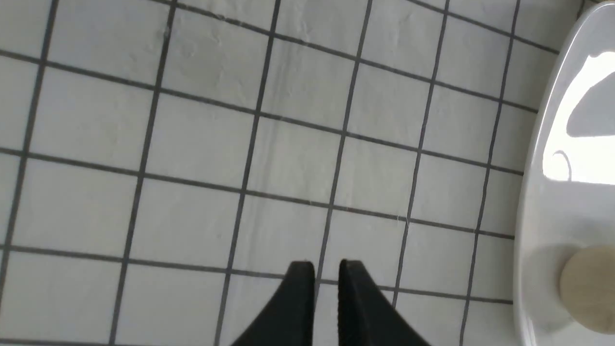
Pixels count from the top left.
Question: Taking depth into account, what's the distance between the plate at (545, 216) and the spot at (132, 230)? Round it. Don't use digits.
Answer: Twenty-three centimetres

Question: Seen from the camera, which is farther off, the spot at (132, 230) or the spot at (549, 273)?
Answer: The spot at (549, 273)

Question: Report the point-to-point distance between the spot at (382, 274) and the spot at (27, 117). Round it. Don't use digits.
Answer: Nineteen centimetres

